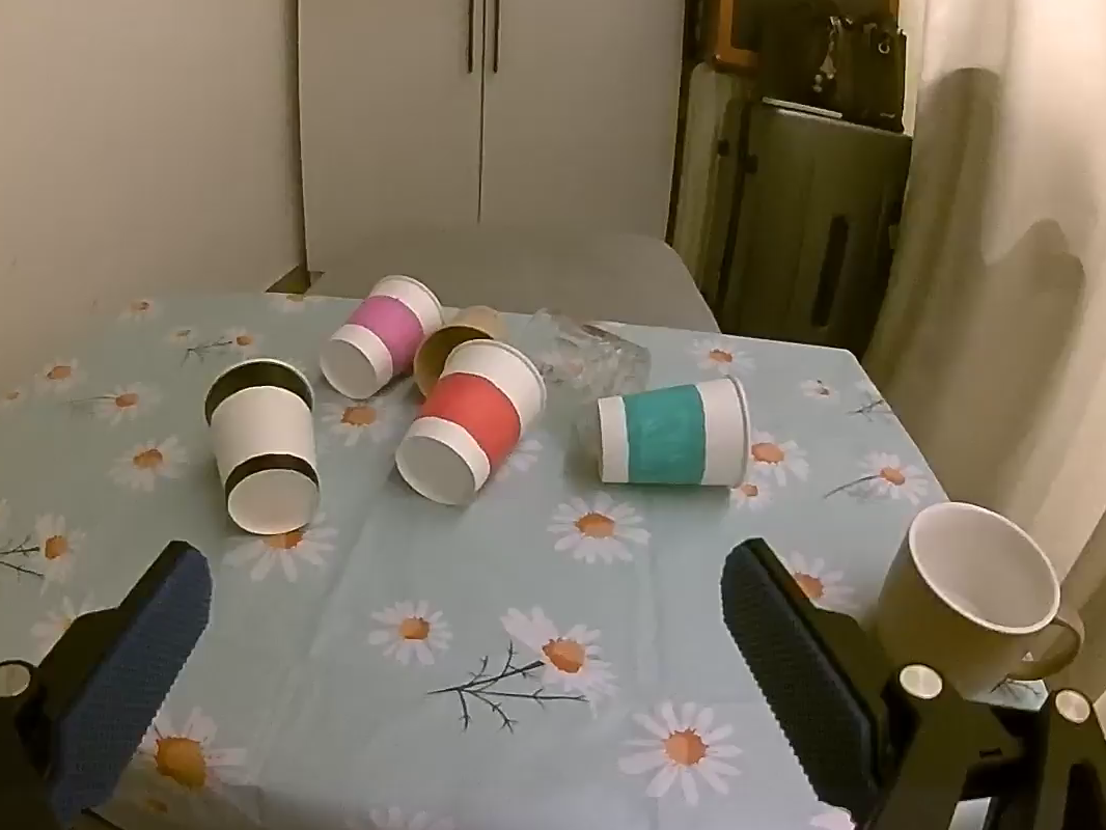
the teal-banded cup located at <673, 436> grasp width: 5.9 cm
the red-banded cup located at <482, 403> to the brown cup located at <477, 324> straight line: 9.7 cm
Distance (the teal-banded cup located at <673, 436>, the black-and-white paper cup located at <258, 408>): 24.6 cm
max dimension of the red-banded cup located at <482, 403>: 11.0 cm
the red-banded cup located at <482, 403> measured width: 6.0 cm
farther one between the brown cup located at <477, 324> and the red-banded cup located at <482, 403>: the brown cup
